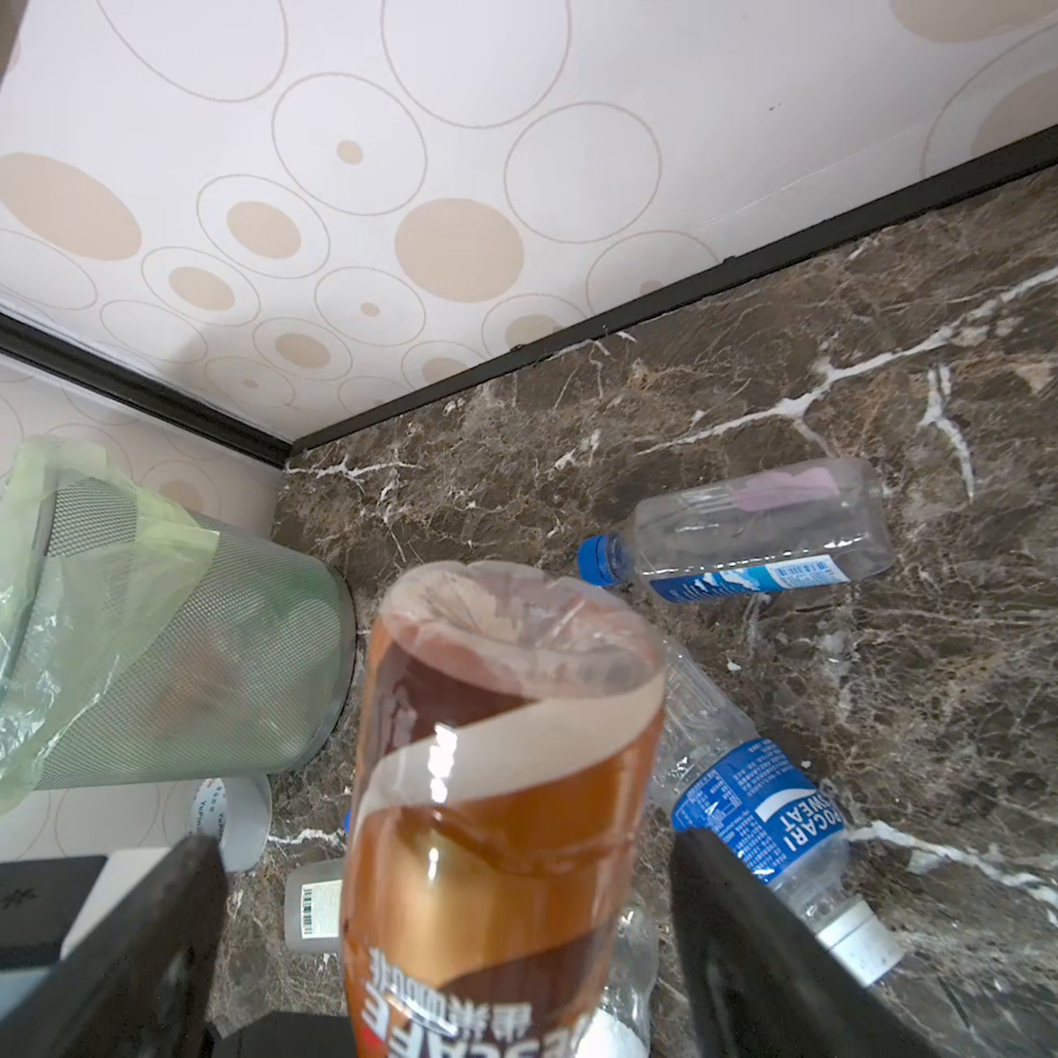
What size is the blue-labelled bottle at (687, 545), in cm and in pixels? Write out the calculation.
Real size ≈ 16.0 cm
Edge pixels: (579, 563), (880, 513)
Size in pixels = √((880 − 579)² + (563 − 513)²) = 305 px
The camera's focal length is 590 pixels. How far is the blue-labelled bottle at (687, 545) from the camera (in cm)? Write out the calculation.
Depth = focal length × real size ÷ size in pixels = 590 × 16.0 ÷ 305 = 31.0 cm
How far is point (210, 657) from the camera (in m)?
0.47
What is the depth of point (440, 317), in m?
0.55
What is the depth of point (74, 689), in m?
0.39
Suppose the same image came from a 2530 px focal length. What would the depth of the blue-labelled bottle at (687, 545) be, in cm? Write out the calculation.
Depth = focal length × real size ÷ size in pixels = 2530 × 16.0 ÷ 305 = 132.7 cm
